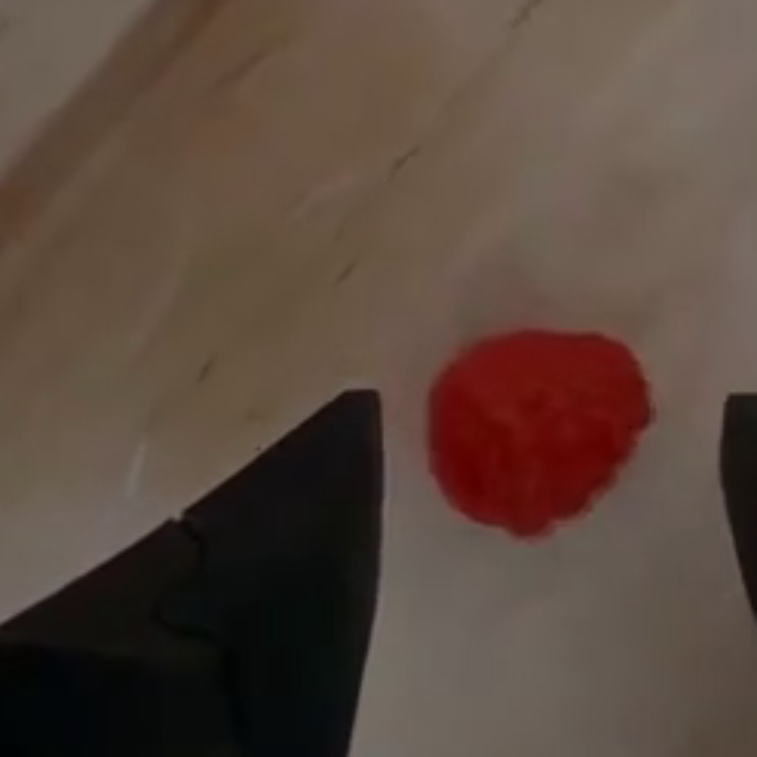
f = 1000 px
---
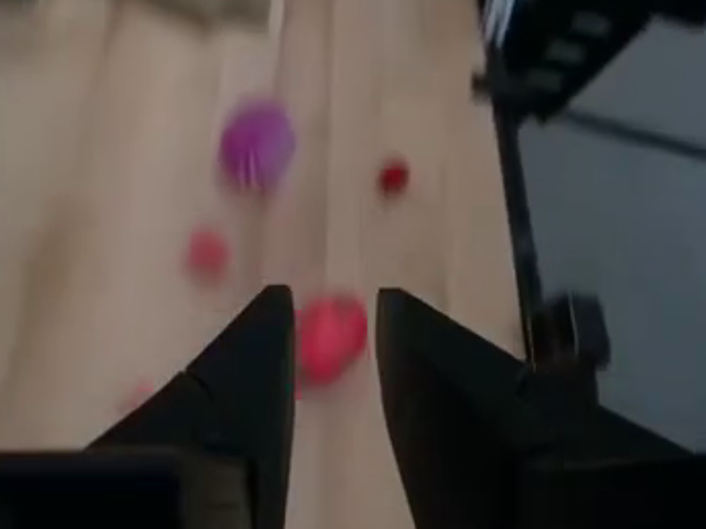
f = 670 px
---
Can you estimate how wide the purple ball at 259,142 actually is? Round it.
Around 0.05 meters.
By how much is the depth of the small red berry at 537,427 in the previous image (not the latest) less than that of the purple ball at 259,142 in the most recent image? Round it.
0.34 meters.
